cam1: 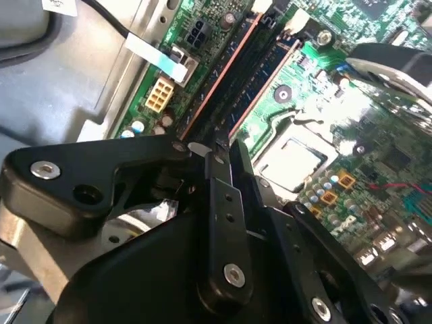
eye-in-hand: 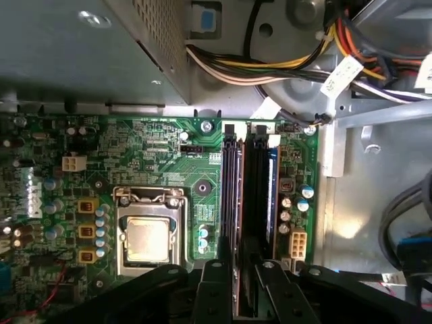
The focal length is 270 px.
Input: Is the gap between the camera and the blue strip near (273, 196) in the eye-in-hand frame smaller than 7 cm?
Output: nope
